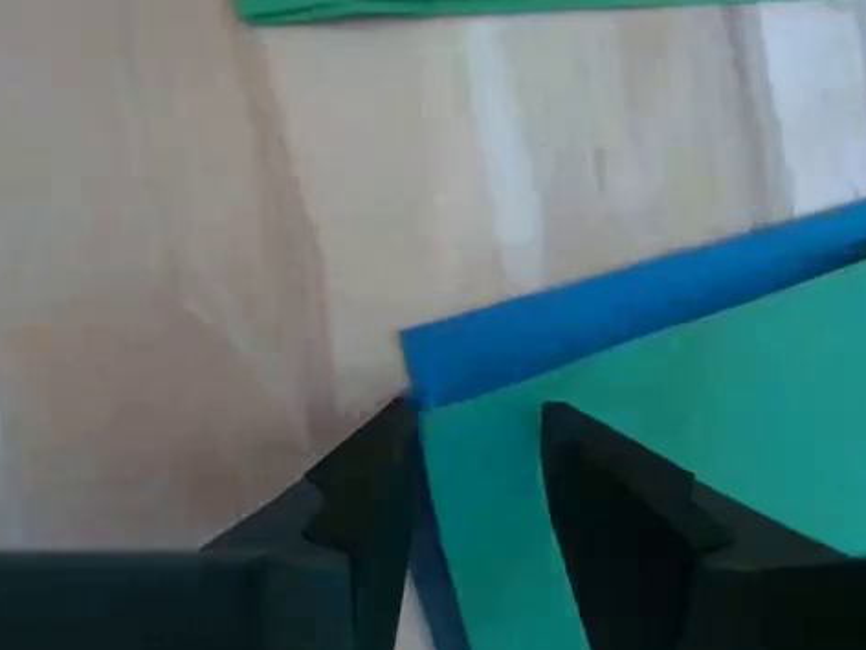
Is the fingertip distance to the green sheet at pixel (x=830, y=397) shorter than 8 inches?
Yes

